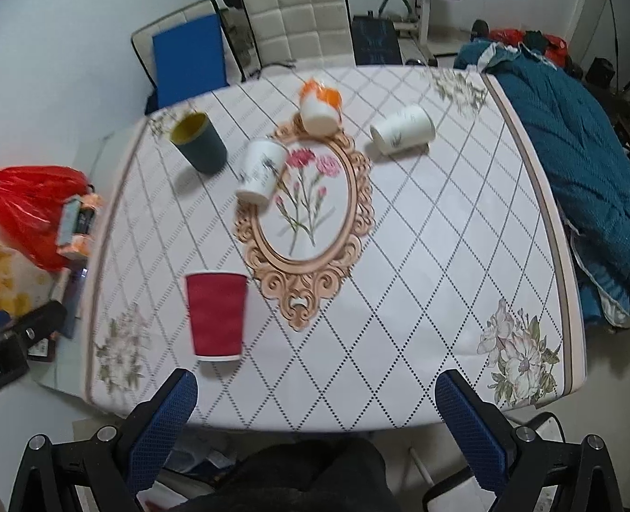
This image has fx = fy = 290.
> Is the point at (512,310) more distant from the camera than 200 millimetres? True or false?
True
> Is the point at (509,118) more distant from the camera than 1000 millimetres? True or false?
False
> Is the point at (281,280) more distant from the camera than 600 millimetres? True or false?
False
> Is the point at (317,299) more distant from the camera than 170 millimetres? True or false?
True
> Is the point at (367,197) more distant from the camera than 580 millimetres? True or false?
False
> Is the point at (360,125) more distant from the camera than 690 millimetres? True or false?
False
